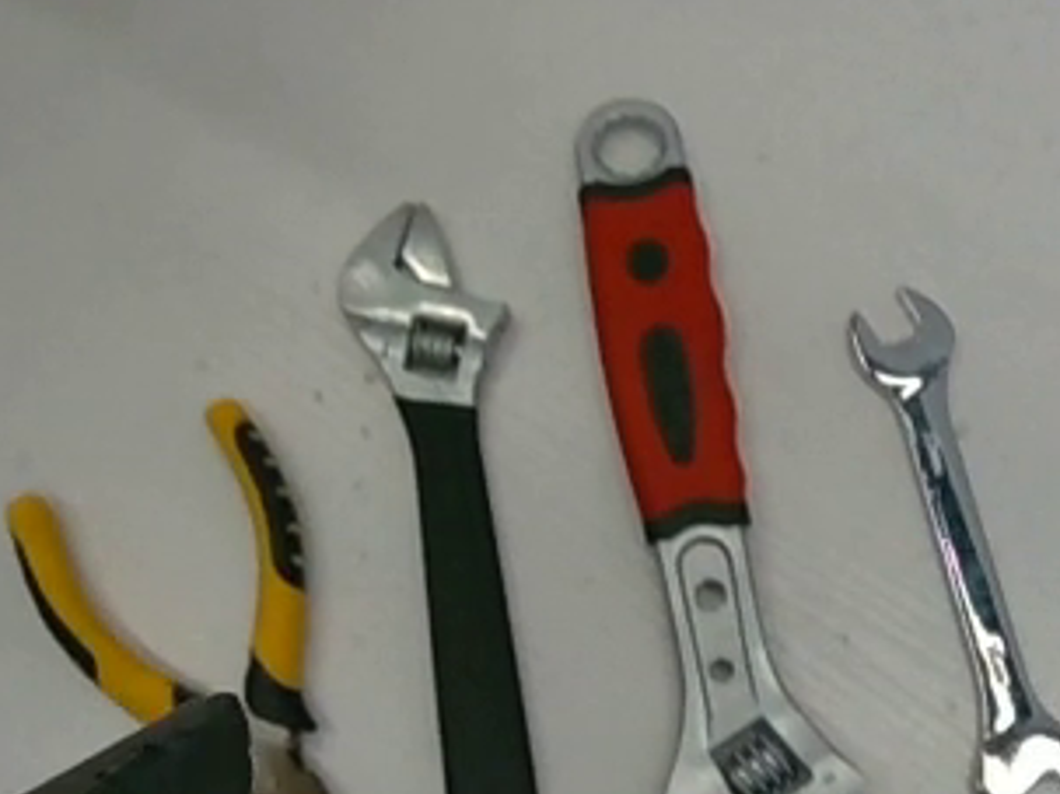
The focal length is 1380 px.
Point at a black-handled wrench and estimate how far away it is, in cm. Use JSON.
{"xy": [432, 334], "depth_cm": 38.9}
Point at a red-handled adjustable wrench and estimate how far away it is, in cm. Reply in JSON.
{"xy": [760, 774], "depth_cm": 35.6}
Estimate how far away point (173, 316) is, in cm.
40.1
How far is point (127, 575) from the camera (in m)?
0.384
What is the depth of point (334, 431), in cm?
39.2
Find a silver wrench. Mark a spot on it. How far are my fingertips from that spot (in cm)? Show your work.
Where the fingertips would meet: pixel (652, 737), depth ≈ 14.9 cm
Silver wrench: pixel (1023, 739), depth ≈ 36.6 cm
Ahead = object depth − fingertip depth = 36.6 − 14.9 = 21.7 cm
Right of the fingertips ≈ 9.6 cm
Down from the fingertips ≈ 3.5 cm
Straight-line distance = √(ahead² + right² + down²) = √(21.7² + 9.6² + 3.5²) = 24.0 cm
